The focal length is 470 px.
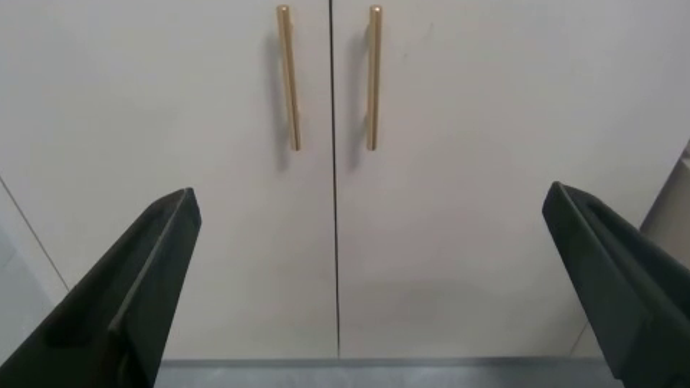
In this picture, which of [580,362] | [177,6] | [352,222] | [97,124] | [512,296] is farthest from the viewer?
[580,362]

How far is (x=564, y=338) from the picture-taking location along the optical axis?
2.541 ft

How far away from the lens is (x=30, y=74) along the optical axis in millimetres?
466

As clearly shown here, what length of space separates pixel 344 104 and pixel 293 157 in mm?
88

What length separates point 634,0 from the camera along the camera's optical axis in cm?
44.0

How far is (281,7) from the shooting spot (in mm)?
404

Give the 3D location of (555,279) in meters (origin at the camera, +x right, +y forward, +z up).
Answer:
(0.309, 0.683, -0.126)

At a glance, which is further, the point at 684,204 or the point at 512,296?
the point at 512,296

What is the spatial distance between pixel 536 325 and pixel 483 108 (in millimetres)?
424

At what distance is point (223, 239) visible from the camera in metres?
0.613

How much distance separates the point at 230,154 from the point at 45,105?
0.641 ft

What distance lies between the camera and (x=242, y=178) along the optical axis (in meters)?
0.554

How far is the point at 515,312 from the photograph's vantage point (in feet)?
2.396

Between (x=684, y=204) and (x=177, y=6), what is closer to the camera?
(x=177, y=6)

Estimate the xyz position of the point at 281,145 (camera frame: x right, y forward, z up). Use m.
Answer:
(-0.072, 0.527, 0.053)

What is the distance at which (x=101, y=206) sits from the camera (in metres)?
0.573

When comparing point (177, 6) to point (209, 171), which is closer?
point (177, 6)

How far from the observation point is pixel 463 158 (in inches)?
21.43

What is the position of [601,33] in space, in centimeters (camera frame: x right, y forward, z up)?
(24.6, 45.9, 15.4)

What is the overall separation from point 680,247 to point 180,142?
613 millimetres

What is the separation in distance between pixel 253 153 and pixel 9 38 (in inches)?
9.98

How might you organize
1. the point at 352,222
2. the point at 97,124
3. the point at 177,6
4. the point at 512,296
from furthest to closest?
the point at 512,296 → the point at 352,222 → the point at 97,124 → the point at 177,6

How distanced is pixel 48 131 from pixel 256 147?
0.741 feet
